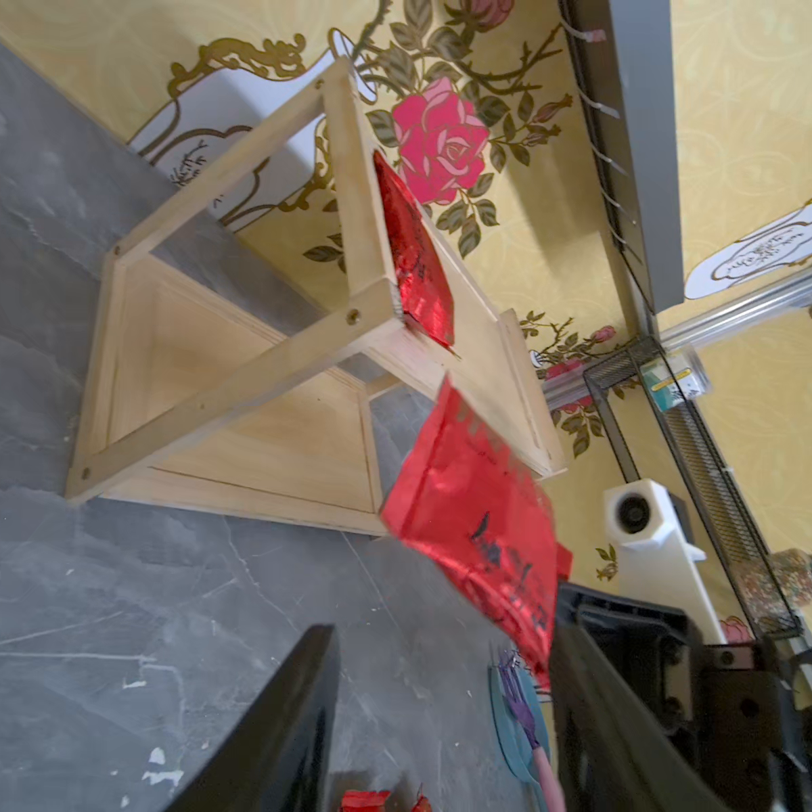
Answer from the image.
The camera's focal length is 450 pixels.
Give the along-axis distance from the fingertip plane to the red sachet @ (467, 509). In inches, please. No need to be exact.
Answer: 2 in
